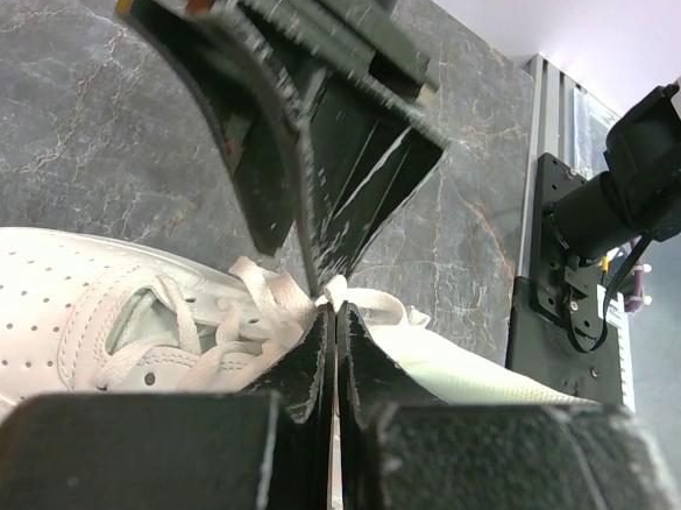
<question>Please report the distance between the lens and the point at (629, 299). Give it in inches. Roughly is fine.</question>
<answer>17 inches</answer>
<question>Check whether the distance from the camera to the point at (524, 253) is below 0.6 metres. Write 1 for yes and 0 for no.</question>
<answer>1</answer>
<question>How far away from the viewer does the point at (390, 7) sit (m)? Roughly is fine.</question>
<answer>0.16 metres</answer>
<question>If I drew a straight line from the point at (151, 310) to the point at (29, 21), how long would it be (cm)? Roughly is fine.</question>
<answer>23 centimetres</answer>
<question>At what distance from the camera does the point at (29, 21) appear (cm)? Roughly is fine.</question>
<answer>28 centimetres</answer>
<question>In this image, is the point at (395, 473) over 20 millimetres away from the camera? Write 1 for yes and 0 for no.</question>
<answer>1</answer>
